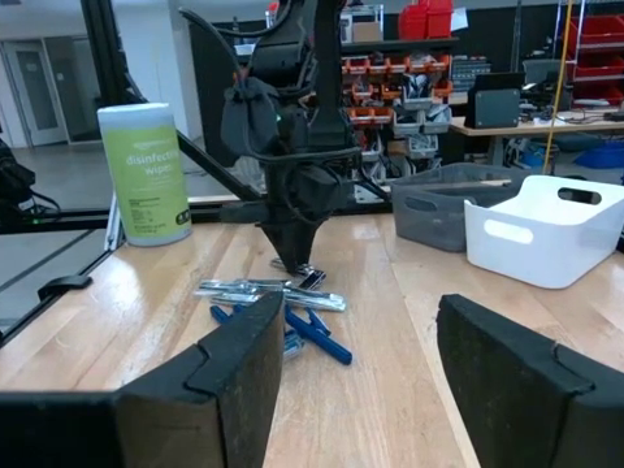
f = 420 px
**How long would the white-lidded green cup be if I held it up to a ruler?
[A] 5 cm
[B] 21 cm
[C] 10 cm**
[B]

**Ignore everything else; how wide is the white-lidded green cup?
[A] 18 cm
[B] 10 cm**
[B]

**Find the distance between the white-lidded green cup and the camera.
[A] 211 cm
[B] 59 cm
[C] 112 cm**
[B]

